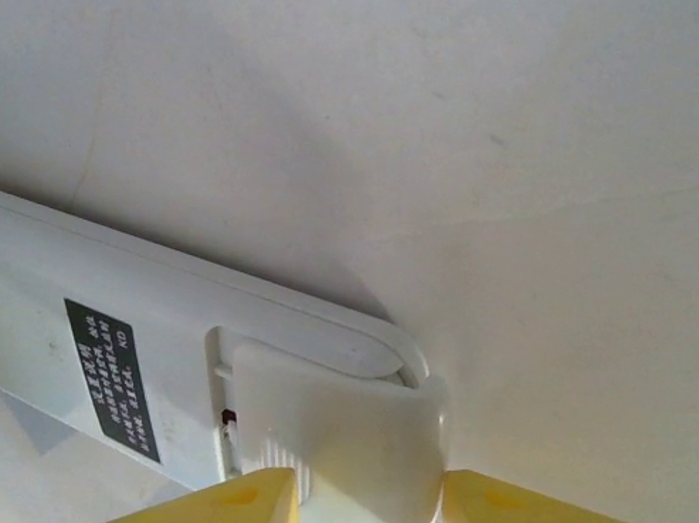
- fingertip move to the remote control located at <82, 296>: 0.051 meters left; 0.028 meters up; 0.019 meters forward.
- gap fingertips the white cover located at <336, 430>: 0.017 meters.
